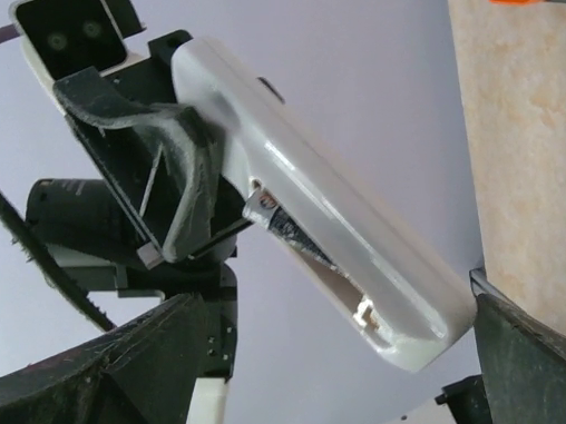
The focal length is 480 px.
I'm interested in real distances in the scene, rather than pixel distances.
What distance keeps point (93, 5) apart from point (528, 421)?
27.0 cm

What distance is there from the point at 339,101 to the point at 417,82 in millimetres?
118

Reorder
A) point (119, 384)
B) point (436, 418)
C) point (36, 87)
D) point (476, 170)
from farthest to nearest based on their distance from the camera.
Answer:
point (36, 87), point (476, 170), point (436, 418), point (119, 384)

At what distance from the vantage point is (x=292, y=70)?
0.689 m

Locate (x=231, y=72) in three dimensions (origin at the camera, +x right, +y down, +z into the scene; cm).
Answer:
(-1.6, -4.4, 16.0)

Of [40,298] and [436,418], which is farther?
[40,298]

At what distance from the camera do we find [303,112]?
701 mm

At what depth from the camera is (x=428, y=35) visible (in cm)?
67.7

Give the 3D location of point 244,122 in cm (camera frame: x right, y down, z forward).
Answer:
(-1.1, -2.8, 15.4)

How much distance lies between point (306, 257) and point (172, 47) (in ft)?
0.503

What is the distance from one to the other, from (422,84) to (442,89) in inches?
1.25

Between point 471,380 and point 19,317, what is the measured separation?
0.648 m

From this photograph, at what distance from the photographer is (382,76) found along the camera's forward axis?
2.265ft

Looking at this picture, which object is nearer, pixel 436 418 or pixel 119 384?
pixel 119 384

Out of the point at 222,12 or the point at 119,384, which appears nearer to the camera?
the point at 119,384

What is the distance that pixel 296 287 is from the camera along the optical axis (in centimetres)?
75.6

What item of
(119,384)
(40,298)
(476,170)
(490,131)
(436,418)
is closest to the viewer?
(119,384)

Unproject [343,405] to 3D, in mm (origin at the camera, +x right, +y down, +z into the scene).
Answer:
(103, 330, 800)

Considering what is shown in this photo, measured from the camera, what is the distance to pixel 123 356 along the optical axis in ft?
0.318

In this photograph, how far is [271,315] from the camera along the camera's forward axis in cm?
76.5

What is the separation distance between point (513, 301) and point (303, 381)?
0.366m

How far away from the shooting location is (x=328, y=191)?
0.451ft

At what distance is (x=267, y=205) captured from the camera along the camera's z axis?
0.154 m
